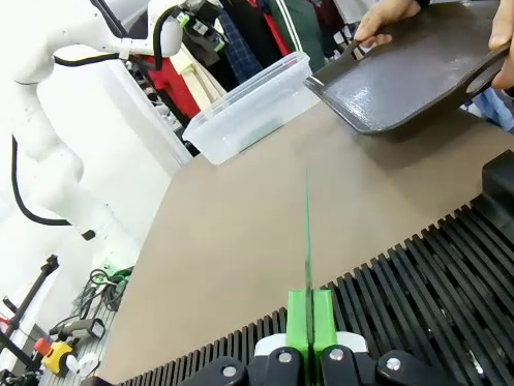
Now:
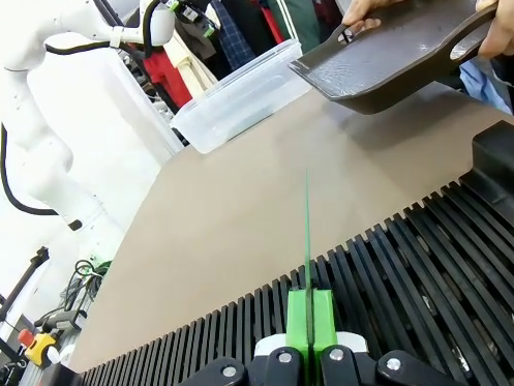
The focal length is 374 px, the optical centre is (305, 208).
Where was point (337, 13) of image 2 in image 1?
[337, 16]
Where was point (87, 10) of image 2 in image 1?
[96, 23]
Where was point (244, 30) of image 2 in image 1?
[247, 37]
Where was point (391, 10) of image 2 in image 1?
[401, 25]
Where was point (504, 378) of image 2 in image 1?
[511, 378]
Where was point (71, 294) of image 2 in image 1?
[86, 302]
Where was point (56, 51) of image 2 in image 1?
[65, 63]
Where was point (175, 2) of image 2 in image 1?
[186, 17]
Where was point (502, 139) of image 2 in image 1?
[508, 168]
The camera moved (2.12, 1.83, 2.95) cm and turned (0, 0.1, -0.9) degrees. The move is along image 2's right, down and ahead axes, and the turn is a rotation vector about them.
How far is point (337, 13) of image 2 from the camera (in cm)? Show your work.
Same point in image 1: (337, 16)
Lens distortion: too large to triangulate
Depth by eye ≈ 299.2 cm
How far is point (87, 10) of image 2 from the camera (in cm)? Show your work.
Same point in image 1: (96, 23)
Lens distortion: too large to triangulate
Depth by eye ≈ 74.0 cm
